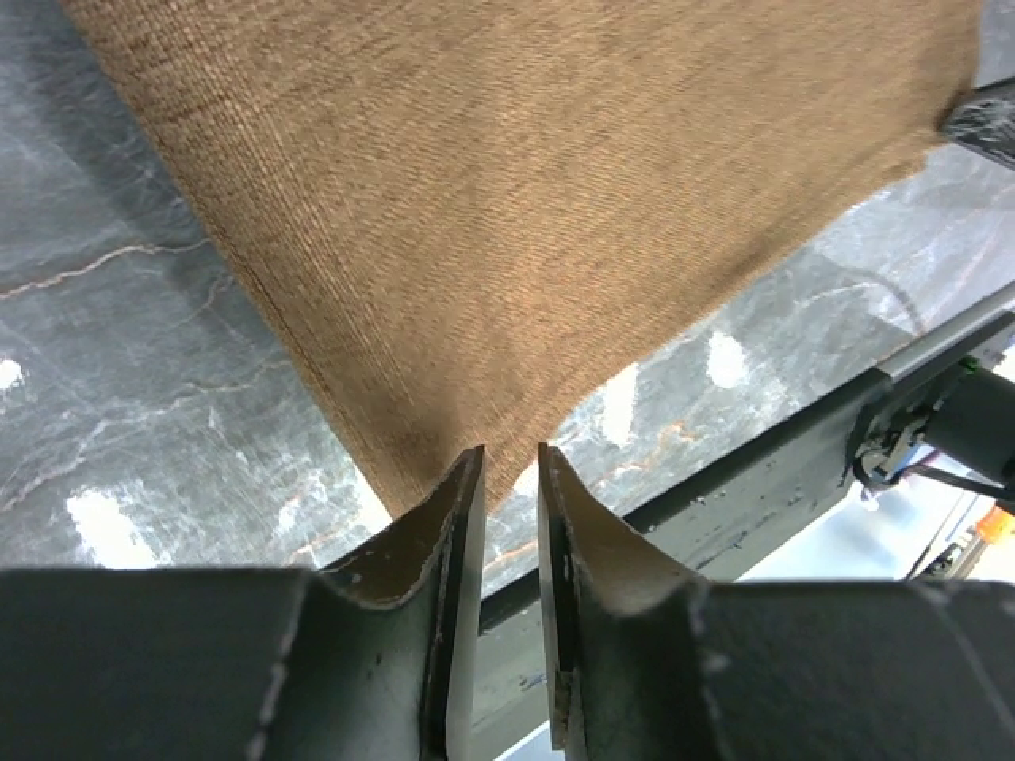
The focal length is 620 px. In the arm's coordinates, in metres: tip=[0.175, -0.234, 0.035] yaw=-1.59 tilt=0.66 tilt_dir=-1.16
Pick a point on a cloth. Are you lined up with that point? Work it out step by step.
Cloth: pixel (473, 205)
Where the gripper would land if lowered straight down: (467, 419)
Error right in the image ~ 0.005 m
Error up in the image ~ 0.056 m
Image right, in the arm's axes = (cos(yaw), sin(yaw)) = (cos(-1.59), sin(-1.59)) = (-0.019, -1.000)
Image up, in the arm's axes = (-sin(yaw), cos(yaw)) = (1.000, -0.019)
Move = error right * image right + error up * image up = 0.005 * (-0.019, -1.000) + 0.056 * (1.000, -0.019) = (0.056, -0.006) m
Goal = tip + move = (0.175, -0.234) + (0.056, -0.006) = (0.231, -0.240) m
Distance to move = sqrt(0.056**2 + (-0.006)**2) = 0.056 m
Lined up (within 0.02 m)? 0.056 >= 0.02, so no
